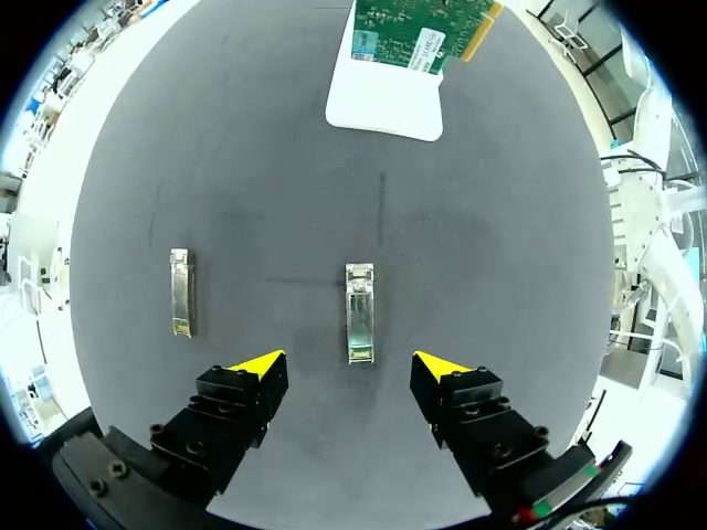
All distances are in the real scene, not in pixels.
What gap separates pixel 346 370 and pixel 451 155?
0.520ft

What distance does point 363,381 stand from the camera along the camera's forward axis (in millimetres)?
131

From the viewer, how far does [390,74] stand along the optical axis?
0.433ft

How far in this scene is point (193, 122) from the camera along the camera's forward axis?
0.125 meters

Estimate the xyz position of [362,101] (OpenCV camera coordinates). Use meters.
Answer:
(0.005, -0.115, 0.129)

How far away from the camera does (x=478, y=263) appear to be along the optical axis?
139 mm

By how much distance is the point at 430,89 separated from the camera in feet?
0.437

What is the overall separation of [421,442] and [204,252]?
20.2 cm

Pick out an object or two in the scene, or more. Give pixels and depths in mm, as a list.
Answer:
- stand (387, 105): 130 mm

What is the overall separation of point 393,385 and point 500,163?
18.0 centimetres

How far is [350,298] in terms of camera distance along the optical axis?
0.413 ft

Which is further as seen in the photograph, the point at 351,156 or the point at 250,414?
the point at 351,156

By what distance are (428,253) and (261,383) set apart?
113 mm

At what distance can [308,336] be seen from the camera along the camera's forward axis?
0.130 m

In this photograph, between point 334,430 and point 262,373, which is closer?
point 262,373

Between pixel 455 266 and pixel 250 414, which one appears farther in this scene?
pixel 455 266

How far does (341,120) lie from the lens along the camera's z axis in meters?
0.130

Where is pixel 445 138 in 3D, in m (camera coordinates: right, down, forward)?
(0.065, -0.094, 0.139)
